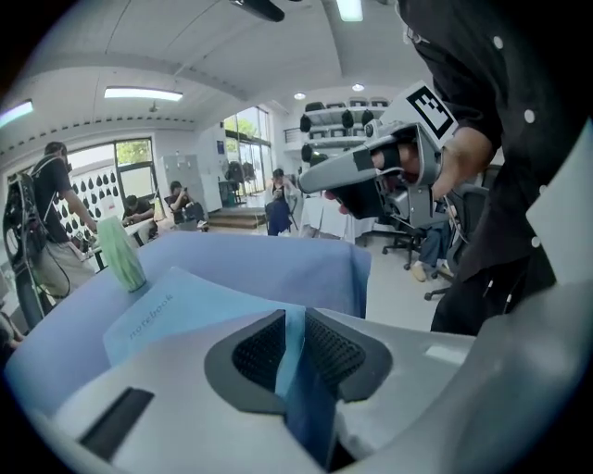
Question: Camera distance of the spot at pixel x=421, y=292? [centimeters]
Answer: Approx. 100.9 cm

Question: Could you tell me how far apart the spot at pixel x=421, y=292 and the spot at pixel x=393, y=315 really are? [centimeters]
Answer: Approx. 42.6 cm

Question: I need the actual distance from the spot at pixel x=311, y=199 to the spot at pixel x=180, y=189, not the on-screen one. [centimeters]
Answer: Approx. 268.2 cm

